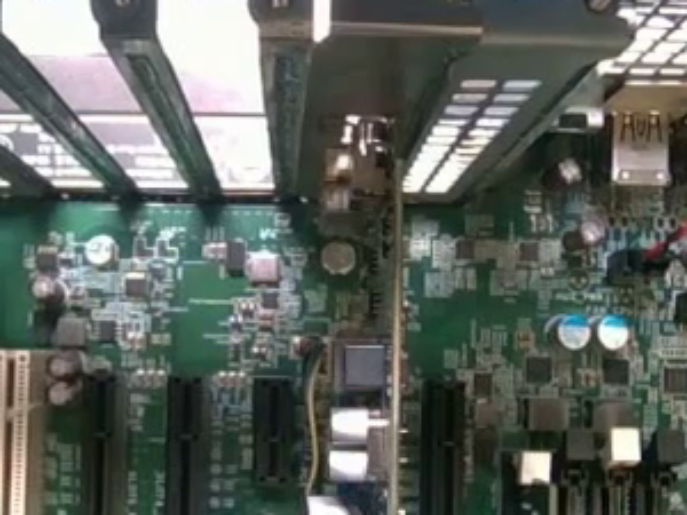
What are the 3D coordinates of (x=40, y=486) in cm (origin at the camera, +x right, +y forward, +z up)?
(-7.3, 21.0, -5.5)

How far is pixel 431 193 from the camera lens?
0.702 feet

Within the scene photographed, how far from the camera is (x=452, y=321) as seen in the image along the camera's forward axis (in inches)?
8.78

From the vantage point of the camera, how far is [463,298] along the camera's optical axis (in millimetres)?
224

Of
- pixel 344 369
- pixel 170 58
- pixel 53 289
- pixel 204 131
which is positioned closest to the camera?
pixel 170 58

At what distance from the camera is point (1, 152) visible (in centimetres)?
18.0

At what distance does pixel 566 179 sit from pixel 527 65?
9.9 centimetres

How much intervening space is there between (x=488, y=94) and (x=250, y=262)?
0.321 feet

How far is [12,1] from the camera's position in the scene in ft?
0.38

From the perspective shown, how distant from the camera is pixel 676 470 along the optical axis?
0.22m

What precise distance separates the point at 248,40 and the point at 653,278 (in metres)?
0.14

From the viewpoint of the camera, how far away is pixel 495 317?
224mm

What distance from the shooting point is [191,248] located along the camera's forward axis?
0.22 metres

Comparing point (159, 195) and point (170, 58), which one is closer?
point (170, 58)

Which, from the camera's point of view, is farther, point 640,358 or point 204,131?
point 640,358

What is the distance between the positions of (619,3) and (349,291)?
11.6 cm

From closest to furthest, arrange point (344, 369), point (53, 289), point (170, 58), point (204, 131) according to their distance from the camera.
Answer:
point (170, 58)
point (344, 369)
point (204, 131)
point (53, 289)

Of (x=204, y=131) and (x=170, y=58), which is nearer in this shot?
(x=170, y=58)

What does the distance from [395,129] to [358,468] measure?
0.06 metres

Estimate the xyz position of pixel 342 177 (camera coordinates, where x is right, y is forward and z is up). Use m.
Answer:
(-0.001, 0.181, 0.016)

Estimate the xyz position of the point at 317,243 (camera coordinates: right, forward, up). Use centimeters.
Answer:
(-0.7, 22.4, 0.3)

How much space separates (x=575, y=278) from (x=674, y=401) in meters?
0.04

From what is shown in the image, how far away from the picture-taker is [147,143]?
17.7cm
